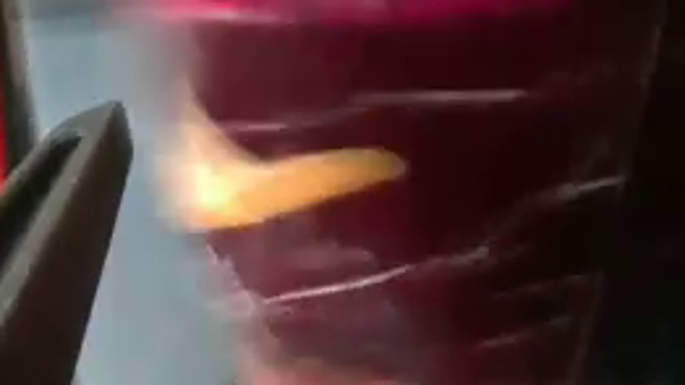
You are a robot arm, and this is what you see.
The depth of the spot at pixel <189, 289> minus the depth of the spot at pixel <24, 315> comes out to 0.08 m.
Of the spot at pixel <40, 174> and the spot at pixel <24, 95>, the one farther from the camera is the spot at pixel <24, 95>.
The scene depth at the spot at pixel <27, 14> is 0.23 m.
Relative to the camera, the spot at pixel <168, 252> sits at a depth of 0.18 m.
The camera is separated from the spot at pixel <61, 48> by 0.22 m.
distance from the spot at pixel <27, 14> to the spot at pixel <61, 48> is roughly 0.02 m
